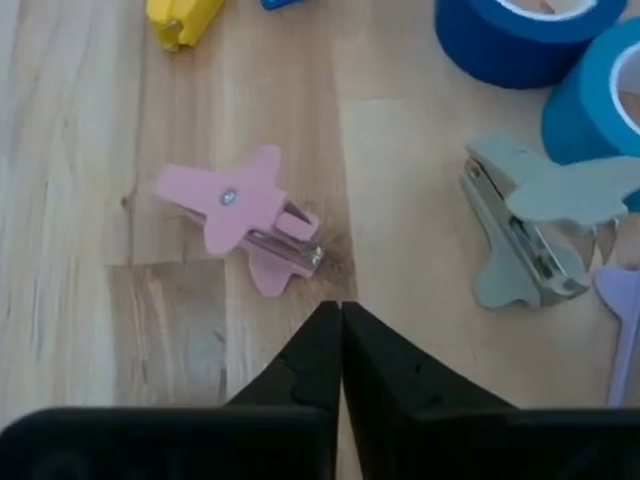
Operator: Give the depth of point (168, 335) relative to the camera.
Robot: 0.139 m
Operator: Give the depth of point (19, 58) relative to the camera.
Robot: 0.170 m
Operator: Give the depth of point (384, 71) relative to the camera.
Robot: 0.171 m
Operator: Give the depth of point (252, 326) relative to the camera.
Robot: 0.141 m
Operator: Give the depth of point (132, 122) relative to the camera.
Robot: 0.162 m
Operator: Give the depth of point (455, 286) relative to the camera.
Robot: 0.146 m
